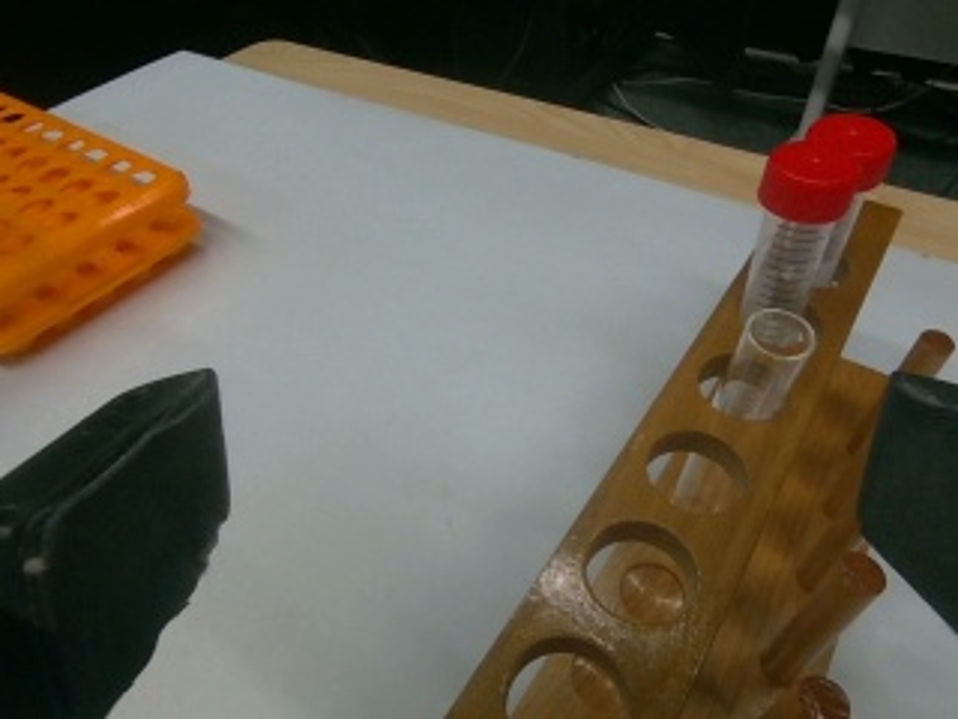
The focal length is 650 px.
[request] I need the width of the red cap at 809,187.
[reply] 1.9 centimetres.
[request] What's farther from the viewpoint: the red cap at 809,187 or the orange multi-well tube rack?
[reply] The orange multi-well tube rack.
[request] Now find how far the orange multi-well tube rack at 64,208 is from the red cap at 809,187.
[reply] 32.7 centimetres.
